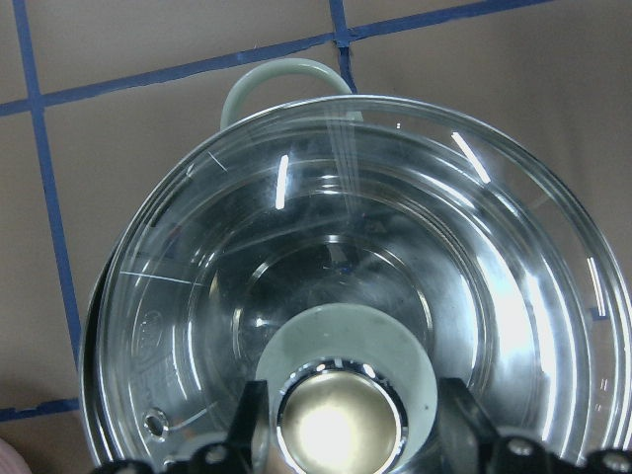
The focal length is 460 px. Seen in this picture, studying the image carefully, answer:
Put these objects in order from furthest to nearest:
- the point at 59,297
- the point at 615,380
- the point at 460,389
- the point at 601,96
the point at 59,297 > the point at 601,96 > the point at 615,380 > the point at 460,389

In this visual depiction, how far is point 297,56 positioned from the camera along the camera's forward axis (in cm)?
34.3

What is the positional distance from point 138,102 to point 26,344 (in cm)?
20.8

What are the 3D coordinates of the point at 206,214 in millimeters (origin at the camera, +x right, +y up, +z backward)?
(-61, 10, -242)

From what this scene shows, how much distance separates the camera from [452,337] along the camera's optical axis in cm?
28.4

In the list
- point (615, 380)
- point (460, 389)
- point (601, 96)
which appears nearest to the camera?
point (460, 389)

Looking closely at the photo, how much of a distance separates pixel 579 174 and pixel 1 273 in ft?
1.462

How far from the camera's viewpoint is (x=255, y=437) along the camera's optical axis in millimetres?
125

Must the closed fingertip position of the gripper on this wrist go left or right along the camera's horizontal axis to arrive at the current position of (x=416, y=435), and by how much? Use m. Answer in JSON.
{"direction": "right", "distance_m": 0.020}

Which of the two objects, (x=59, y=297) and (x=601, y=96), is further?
(x=59, y=297)

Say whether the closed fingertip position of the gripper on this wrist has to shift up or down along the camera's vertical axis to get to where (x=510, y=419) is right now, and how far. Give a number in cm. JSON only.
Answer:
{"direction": "down", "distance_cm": 2.9}

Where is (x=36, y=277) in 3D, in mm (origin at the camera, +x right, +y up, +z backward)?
(-223, -34, -355)

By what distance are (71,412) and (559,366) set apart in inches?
13.61

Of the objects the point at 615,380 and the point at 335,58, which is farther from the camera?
the point at 335,58

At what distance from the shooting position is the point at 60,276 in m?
0.354

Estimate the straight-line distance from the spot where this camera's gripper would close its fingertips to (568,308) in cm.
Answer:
10.6

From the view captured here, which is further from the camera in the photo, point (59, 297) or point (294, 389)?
point (59, 297)

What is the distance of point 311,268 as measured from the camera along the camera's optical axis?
0.986 ft

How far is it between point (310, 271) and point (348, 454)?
161 millimetres

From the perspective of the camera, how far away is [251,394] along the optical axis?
141mm

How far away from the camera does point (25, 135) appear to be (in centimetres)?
35.5

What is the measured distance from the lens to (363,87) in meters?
0.340

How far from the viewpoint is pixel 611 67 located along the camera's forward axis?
330 millimetres

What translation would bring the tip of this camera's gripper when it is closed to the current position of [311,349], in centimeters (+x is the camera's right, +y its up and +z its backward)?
(-1.5, 1.8, -0.7)

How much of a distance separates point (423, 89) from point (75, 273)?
0.300 m

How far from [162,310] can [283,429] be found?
4.40 inches

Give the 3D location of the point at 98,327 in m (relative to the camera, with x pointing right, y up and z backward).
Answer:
(-0.102, -0.043, -0.208)
